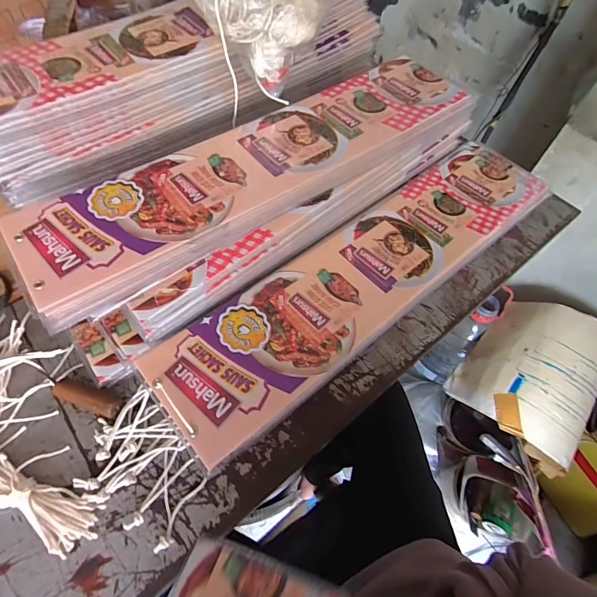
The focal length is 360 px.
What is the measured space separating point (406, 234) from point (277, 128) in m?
0.207

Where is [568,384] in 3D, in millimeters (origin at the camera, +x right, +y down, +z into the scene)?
(576, 184, 773)

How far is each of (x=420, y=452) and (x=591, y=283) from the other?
583 mm

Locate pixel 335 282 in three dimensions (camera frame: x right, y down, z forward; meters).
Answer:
(0.043, -0.019, 0.416)

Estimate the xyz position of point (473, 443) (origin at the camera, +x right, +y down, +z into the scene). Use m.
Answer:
(0.471, 0.392, 0.976)

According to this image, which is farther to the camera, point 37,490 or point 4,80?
point 4,80

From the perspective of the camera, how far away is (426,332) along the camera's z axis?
424 mm

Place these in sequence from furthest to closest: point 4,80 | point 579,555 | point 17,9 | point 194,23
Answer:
point 579,555 → point 17,9 → point 194,23 → point 4,80

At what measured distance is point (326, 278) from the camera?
1.370ft

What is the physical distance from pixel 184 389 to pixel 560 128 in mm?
898

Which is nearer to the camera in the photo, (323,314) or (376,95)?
(323,314)

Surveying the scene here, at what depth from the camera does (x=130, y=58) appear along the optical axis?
1.348ft

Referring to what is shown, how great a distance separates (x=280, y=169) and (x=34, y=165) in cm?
27.2

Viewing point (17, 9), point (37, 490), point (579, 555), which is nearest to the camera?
point (37, 490)

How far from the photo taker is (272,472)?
344 millimetres

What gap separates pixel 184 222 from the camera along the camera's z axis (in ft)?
1.169

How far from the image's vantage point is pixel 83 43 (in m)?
0.424

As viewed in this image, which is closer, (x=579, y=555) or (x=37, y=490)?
(x=37, y=490)

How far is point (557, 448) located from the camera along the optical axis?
756mm

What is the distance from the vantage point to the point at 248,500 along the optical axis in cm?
33.1

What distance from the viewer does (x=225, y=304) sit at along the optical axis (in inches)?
15.43

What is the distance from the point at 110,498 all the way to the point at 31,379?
0.511 ft

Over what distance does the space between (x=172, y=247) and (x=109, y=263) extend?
0.055 metres
